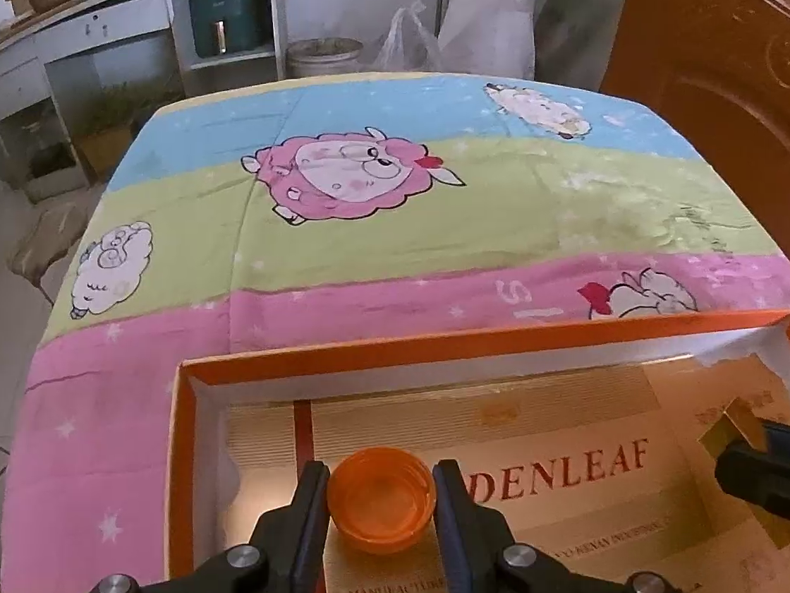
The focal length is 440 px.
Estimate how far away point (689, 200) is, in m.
0.266
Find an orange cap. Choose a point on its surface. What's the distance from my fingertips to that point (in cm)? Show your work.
Where the fingertips would meet: pixel (383, 475), depth ≈ 13.1 cm
Orange cap: pixel (381, 490), depth ≈ 12.0 cm
Forward = object depth − fingertip depth = 12.0 − 13.1 = -1.1 cm
Right of the fingertips ≈ -0.1 cm
Down from the fingertips ≈ 0.2 cm
Distance = √(forward² + right² + down²) = √((-1.1)² + (-0.1)² + 0.2²) = 1.1 cm
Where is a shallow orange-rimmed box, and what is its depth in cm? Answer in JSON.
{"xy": [287, 375], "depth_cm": 14.4}
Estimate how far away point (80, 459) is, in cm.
14.3
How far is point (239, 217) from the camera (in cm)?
22.4
